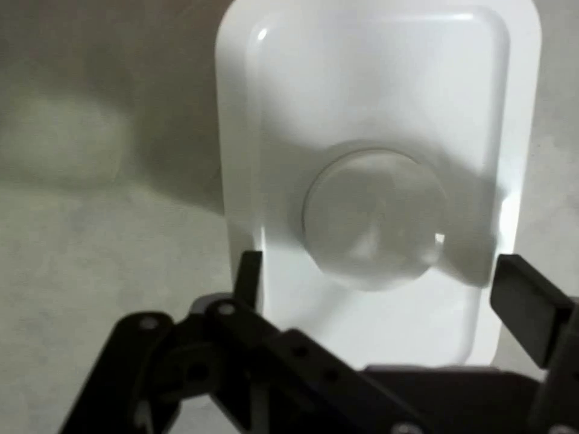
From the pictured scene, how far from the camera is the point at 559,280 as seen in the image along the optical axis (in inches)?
13.80

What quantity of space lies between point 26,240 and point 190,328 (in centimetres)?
27.8

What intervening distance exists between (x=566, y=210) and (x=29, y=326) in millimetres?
430

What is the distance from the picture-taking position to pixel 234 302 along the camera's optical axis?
120mm

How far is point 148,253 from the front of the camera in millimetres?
341

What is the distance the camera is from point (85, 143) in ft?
1.02

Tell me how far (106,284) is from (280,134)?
0.25 meters

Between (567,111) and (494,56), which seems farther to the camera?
(567,111)

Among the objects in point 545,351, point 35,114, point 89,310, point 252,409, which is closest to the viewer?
point 252,409

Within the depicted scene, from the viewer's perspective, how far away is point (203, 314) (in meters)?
0.12

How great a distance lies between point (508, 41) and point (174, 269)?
0.28 metres

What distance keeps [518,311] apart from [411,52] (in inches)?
3.68

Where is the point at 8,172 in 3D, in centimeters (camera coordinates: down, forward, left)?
(-3.2, 31.7, 19.8)

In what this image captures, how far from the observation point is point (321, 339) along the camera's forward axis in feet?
0.61

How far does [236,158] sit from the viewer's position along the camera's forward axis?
16.2 cm

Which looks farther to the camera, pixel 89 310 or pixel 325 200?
pixel 89 310

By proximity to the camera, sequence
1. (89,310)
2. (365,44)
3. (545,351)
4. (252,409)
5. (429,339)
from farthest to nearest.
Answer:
(89,310)
(429,339)
(365,44)
(545,351)
(252,409)

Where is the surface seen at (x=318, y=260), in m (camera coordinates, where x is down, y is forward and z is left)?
(0.017, 0.166, -0.011)

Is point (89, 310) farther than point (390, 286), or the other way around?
point (89, 310)

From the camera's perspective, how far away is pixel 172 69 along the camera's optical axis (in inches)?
11.61

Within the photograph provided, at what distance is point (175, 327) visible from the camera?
115 mm

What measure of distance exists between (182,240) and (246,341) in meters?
0.25

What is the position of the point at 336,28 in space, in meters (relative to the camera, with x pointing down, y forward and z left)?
(-0.064, 0.149, -0.016)
